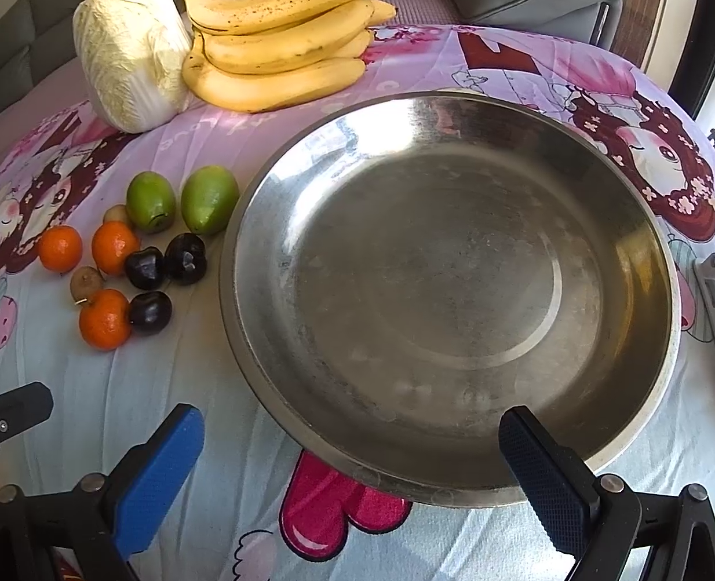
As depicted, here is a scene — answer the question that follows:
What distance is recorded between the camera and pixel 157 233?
21.6 centimetres

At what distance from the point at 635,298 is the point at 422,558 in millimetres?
163

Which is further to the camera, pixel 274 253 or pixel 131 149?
pixel 131 149

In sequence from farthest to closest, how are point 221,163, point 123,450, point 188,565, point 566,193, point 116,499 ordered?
point 221,163, point 566,193, point 123,450, point 188,565, point 116,499

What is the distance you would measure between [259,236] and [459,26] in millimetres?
402

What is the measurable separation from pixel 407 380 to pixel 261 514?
8.8 centimetres

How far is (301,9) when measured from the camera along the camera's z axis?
0.760ft

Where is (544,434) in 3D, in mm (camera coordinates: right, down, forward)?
(52, 39, 83)

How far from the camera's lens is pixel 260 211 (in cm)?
17.9

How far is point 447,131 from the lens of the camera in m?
0.216

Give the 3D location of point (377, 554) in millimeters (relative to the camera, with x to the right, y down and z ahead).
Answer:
(9, 105, 113)

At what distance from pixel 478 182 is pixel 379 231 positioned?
7.4 centimetres

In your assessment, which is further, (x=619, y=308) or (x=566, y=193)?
(x=566, y=193)

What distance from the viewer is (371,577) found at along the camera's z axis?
0.356 feet

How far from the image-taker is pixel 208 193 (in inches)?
7.49

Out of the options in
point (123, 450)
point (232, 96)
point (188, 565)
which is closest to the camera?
point (188, 565)

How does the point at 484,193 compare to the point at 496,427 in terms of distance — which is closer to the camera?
the point at 496,427

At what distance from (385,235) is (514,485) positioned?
0.462 ft

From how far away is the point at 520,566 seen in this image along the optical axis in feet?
0.337

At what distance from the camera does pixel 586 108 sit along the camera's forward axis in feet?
0.787

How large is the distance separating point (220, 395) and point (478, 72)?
33.9cm

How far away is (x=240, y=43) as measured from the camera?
237mm

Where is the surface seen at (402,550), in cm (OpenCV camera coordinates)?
(1.9, 10.3, 11.3)
